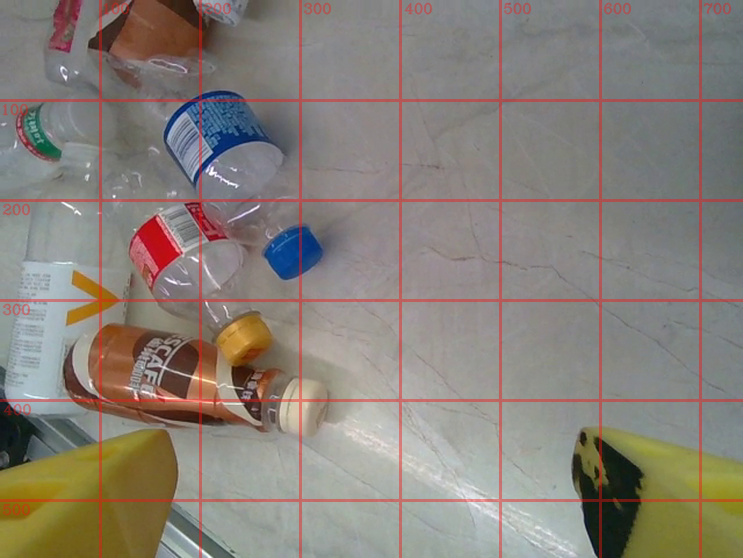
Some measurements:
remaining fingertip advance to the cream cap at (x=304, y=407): 12.8 cm
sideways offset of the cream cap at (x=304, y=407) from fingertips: 3.6 cm to the left
